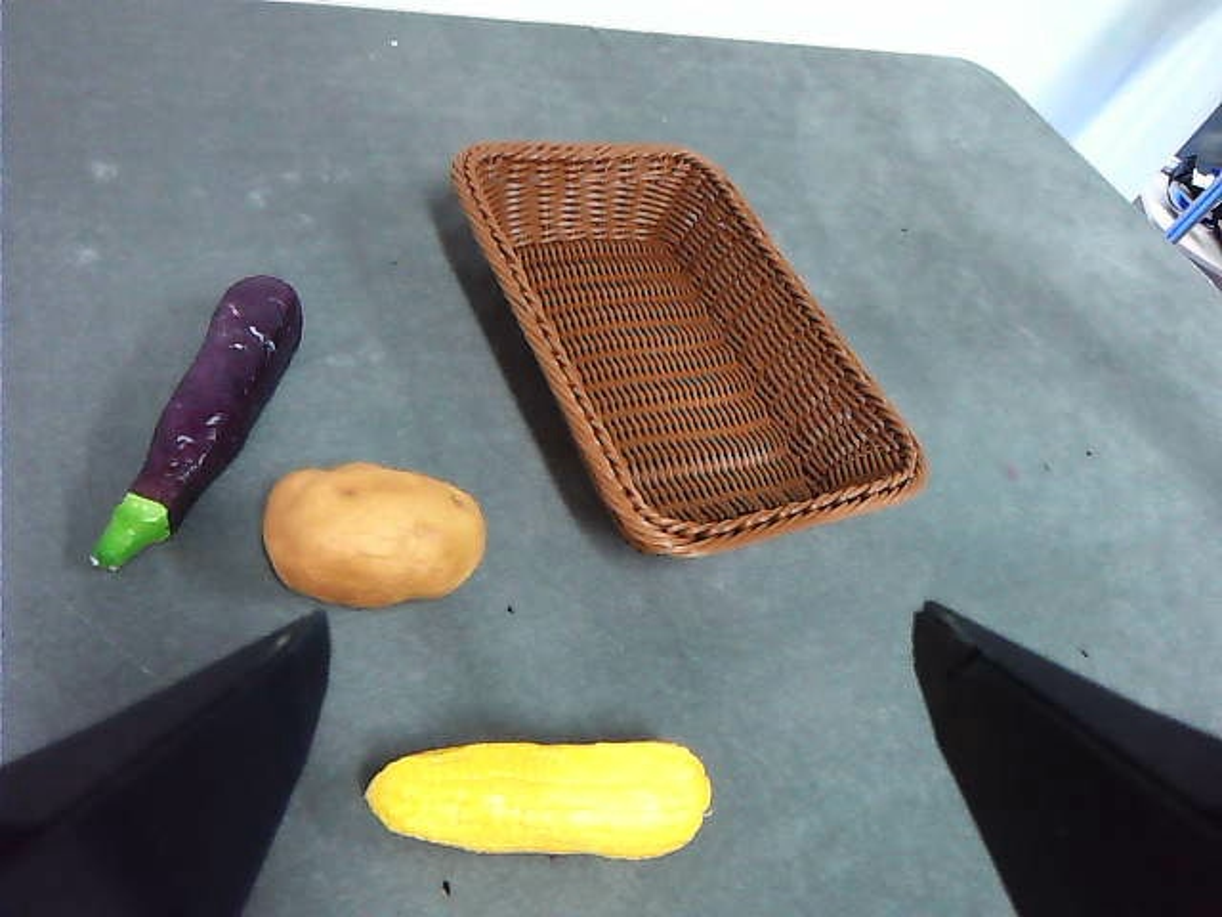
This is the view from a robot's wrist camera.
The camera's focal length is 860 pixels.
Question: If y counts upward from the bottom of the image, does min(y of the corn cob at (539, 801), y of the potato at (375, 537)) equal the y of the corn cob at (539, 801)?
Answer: yes

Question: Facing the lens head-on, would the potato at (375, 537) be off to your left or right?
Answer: right

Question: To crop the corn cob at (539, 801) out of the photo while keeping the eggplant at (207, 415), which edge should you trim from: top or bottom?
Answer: bottom

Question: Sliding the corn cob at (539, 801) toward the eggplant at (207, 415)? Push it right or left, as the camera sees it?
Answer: left

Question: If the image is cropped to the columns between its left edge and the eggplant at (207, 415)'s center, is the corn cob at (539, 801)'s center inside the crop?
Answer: no

